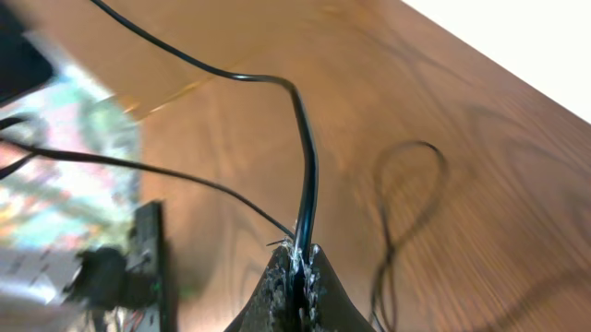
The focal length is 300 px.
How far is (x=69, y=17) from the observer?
2.256 ft

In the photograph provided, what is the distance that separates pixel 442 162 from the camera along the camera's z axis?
0.493m

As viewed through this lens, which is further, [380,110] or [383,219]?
[380,110]

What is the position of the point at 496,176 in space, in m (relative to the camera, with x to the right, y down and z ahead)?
(0.308, 0.018, 0.450)

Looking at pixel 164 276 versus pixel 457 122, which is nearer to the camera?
pixel 457 122

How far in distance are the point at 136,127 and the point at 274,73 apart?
0.480 m

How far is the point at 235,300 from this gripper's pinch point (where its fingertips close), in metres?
0.458

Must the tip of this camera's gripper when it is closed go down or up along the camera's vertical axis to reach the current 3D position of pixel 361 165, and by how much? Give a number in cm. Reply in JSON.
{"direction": "up", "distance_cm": 3.3}

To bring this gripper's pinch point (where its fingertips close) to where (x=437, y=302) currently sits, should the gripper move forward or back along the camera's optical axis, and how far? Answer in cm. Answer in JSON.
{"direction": "forward", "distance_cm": 29.8}

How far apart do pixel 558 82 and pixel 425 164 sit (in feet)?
0.745

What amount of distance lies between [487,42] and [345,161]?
344mm

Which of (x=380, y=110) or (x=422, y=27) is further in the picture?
(x=422, y=27)

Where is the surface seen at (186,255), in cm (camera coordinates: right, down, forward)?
(-20.7, 17.9, 58.5)

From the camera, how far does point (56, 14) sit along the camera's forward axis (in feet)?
2.221

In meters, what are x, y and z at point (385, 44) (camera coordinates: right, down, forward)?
(0.216, -0.280, 0.695)

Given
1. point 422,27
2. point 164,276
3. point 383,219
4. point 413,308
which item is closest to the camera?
point 413,308

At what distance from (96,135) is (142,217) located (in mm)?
434

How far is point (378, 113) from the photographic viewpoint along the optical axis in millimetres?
596

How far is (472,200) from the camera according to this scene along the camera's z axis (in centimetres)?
44.5

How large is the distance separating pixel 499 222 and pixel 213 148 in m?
0.582

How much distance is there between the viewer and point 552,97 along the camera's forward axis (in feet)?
1.559

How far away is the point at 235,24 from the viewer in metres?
0.803

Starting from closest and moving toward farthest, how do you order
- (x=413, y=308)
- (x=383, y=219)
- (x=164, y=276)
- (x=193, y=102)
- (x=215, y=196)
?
1. (x=413, y=308)
2. (x=383, y=219)
3. (x=164, y=276)
4. (x=215, y=196)
5. (x=193, y=102)

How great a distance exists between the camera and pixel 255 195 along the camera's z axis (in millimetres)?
600

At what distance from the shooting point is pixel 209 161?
2.304 ft

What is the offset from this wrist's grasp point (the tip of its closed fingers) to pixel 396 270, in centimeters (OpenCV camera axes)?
(15.0, 11.9, 33.7)

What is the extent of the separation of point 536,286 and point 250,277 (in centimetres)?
40.1
